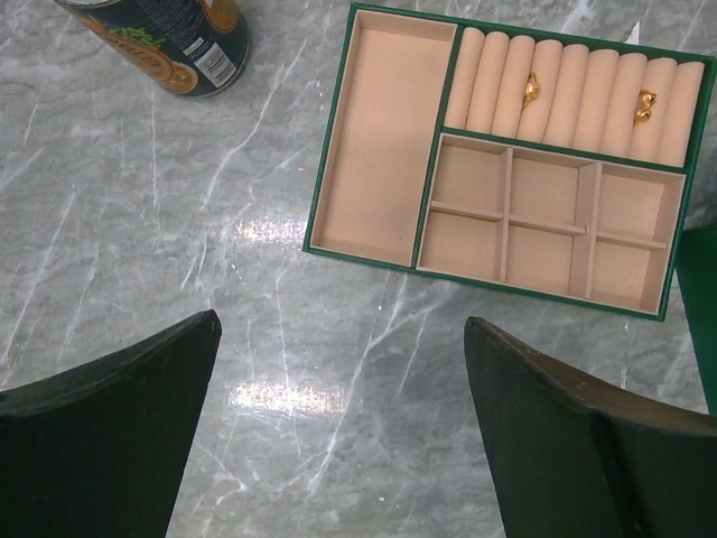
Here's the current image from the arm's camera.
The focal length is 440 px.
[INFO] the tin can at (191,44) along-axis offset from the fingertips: 16.3 centimeters
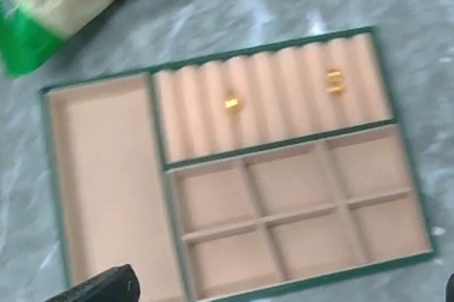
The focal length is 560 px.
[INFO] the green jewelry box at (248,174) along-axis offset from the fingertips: 16.1 centimeters
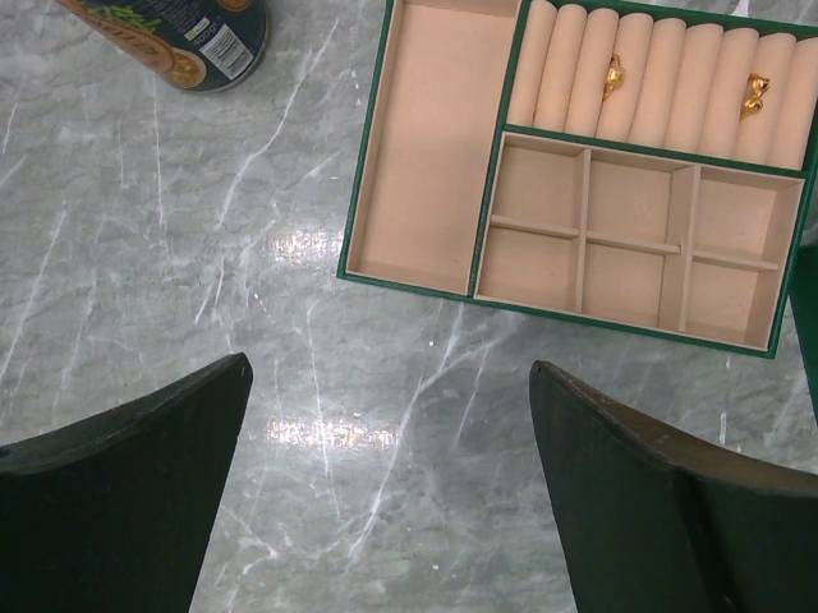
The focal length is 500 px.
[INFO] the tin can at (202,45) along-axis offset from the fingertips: 16.0 centimeters
